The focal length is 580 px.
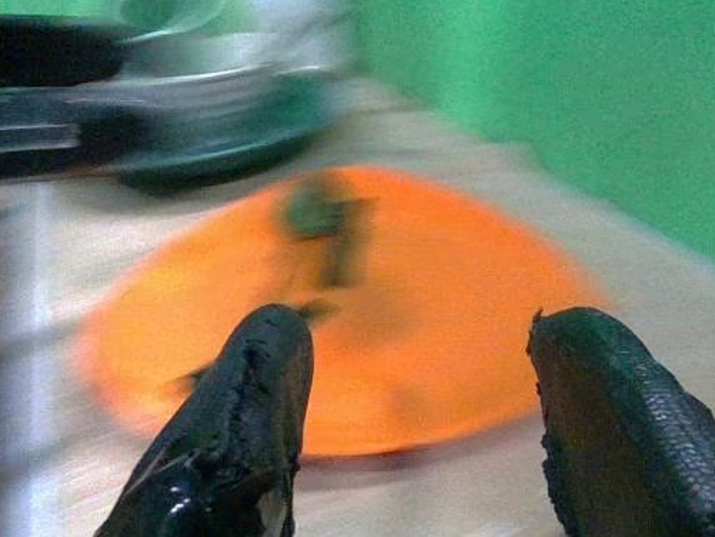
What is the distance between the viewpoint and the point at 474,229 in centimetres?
31.3

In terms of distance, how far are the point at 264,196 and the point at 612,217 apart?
20.5 centimetres

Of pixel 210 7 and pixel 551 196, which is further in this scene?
pixel 210 7

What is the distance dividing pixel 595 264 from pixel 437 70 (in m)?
0.25

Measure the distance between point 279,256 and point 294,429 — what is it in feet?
0.77

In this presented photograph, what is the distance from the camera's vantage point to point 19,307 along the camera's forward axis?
311 mm

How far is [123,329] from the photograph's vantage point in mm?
267

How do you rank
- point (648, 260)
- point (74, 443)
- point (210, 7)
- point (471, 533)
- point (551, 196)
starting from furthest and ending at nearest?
point (210, 7)
point (551, 196)
point (648, 260)
point (74, 443)
point (471, 533)

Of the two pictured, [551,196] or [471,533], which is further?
[551,196]

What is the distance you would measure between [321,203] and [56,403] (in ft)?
0.55

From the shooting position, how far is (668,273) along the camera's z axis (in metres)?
0.28

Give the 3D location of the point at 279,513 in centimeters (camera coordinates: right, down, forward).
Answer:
(-0.9, 3.0, 7.0)

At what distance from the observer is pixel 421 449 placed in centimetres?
20.7

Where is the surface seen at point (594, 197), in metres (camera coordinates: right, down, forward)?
(0.144, -0.043, 0.344)

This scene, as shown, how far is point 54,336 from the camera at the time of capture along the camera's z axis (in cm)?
28.4

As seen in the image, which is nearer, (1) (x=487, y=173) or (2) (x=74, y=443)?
(2) (x=74, y=443)

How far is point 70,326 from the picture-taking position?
290mm

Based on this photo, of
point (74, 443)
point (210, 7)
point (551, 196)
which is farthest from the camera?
point (210, 7)

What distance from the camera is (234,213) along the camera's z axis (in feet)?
1.13

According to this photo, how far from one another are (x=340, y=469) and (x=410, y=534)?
3.5 cm

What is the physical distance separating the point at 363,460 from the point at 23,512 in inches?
4.76

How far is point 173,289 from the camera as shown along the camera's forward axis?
0.29m

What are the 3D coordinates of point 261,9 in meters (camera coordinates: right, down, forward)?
(-0.093, -0.253, 0.572)
